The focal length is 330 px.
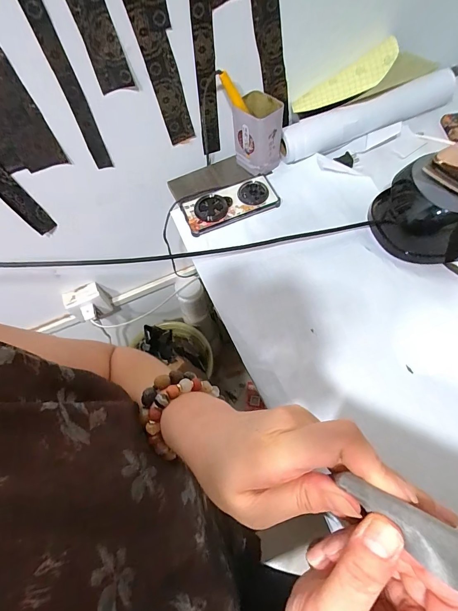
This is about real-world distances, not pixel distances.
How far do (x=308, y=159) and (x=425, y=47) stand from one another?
36.3cm

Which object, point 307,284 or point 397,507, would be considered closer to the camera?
point 397,507

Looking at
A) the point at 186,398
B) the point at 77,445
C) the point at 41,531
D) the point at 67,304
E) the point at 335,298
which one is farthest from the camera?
the point at 67,304

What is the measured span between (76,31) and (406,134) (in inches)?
22.14

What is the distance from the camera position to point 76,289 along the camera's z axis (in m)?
0.806

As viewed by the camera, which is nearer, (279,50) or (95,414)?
(95,414)

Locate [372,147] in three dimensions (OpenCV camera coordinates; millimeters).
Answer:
(271, -298, 622)

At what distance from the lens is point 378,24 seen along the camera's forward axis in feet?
1.998

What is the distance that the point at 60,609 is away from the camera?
0.533ft

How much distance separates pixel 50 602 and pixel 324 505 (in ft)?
0.466

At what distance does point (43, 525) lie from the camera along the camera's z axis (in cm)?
18.0

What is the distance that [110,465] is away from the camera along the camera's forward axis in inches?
9.21

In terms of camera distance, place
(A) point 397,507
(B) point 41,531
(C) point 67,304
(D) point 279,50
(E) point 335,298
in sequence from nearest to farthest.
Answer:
(A) point 397,507
(B) point 41,531
(E) point 335,298
(D) point 279,50
(C) point 67,304

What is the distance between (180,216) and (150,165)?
4.18 inches

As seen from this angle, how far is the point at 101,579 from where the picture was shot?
0.188 meters

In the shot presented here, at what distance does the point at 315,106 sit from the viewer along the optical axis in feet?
1.996

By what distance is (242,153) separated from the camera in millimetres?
604

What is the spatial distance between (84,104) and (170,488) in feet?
1.776

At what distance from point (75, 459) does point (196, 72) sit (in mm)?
563

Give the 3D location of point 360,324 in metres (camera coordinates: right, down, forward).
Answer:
(0.187, 0.027, 0.468)

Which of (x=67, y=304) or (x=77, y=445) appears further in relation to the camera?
(x=67, y=304)

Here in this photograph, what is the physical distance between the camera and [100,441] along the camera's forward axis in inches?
9.47

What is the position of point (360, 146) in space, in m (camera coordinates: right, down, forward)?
(0.250, -0.301, 0.626)
